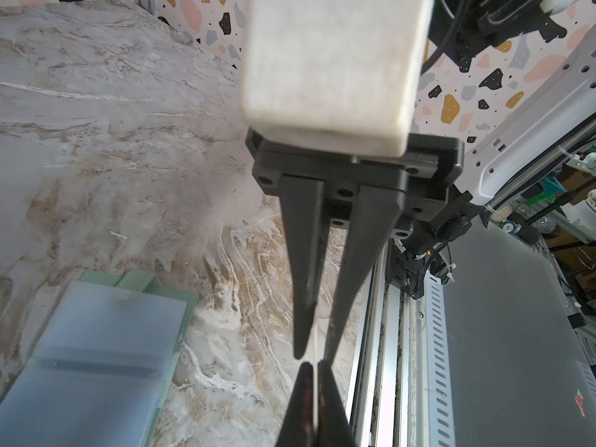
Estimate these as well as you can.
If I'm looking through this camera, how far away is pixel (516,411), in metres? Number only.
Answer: 0.344
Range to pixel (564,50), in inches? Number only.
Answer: 19.0
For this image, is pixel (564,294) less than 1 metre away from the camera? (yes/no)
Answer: Yes.
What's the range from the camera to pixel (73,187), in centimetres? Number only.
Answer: 30.9
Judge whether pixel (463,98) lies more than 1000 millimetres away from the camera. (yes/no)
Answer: No.
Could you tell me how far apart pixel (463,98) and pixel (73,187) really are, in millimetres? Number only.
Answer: 743
